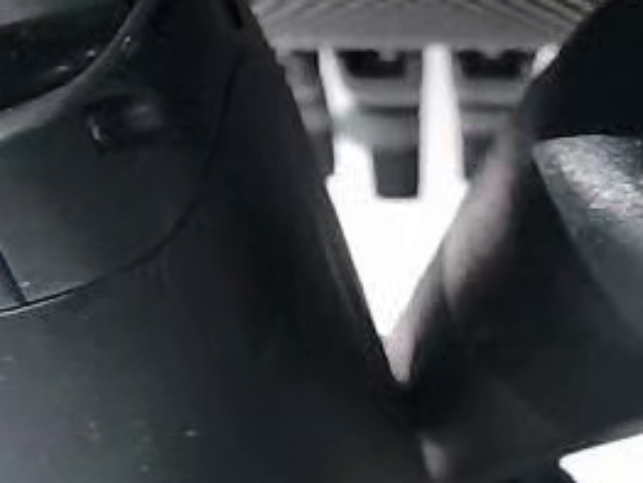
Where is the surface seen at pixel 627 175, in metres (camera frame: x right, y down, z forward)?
(0.025, -0.006, 0.059)

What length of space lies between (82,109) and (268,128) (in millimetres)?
17

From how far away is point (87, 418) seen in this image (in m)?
0.069

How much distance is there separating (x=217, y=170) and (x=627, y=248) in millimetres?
36

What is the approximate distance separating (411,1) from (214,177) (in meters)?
0.041

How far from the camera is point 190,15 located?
0.067 meters

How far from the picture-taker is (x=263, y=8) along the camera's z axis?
0.334 ft

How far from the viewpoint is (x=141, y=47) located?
63 mm

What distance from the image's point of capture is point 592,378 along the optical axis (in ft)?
0.220

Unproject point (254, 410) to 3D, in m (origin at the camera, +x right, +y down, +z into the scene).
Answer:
(-0.006, 0.016, 0.072)

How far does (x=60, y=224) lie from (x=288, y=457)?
0.031 m

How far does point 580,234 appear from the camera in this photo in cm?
6.2

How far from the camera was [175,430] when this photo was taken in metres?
0.071

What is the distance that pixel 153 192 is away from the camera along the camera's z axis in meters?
0.065

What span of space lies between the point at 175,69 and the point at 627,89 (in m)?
0.038

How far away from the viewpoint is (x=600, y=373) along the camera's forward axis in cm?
6.6

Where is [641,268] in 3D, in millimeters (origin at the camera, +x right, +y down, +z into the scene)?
(27, 2, 59)

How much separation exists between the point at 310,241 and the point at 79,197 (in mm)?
22
